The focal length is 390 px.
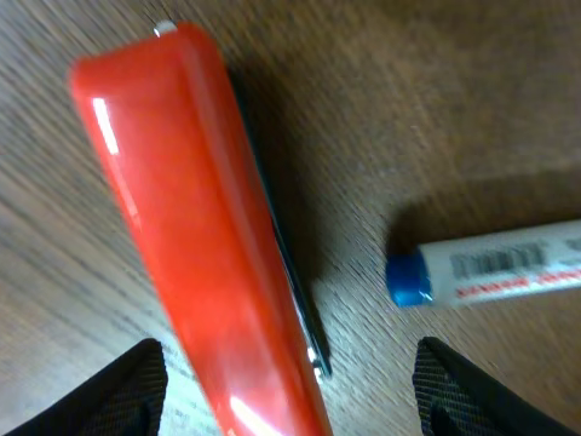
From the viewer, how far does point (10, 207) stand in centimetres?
10.0

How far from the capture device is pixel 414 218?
0.100 meters

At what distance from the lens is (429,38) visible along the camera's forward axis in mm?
81

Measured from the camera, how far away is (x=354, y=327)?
0.384ft

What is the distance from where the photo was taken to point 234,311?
0.071m

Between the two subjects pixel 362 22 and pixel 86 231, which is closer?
pixel 362 22

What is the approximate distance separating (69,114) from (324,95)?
0.058m

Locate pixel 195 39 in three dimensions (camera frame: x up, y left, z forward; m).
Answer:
(0.027, 0.015, 0.060)

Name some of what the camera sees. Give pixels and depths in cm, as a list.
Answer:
- blue cap (408, 280): 9.3 cm

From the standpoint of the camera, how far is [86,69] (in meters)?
0.061

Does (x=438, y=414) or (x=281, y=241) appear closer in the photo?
(x=438, y=414)

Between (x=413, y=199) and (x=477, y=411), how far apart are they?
50 mm

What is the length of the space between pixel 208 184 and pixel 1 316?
96 mm

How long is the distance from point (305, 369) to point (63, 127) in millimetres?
77

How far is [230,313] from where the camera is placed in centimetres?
7.1

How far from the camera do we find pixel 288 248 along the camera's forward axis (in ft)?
0.342

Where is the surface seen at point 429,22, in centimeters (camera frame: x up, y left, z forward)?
(4.0, -2.8, 8.0)
